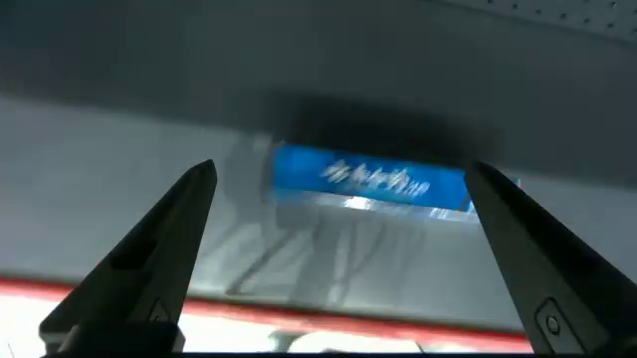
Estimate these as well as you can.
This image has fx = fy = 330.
Input: Work out how far pixel (92, 20) is from the camera's viewpoint.
Output: 10.6 inches
Input: I'd like the distance from the camera to pixel (357, 293).
Output: 10.4 inches
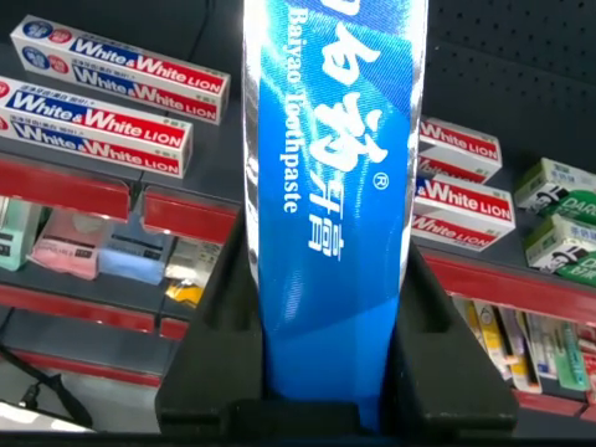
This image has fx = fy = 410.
Input: Work out how far pixel (468, 261) is from the camera's viewpoint.
Output: 17.0 inches
Input: I'd like the distance from the camera to pixel (565, 211).
Output: 19.1 inches
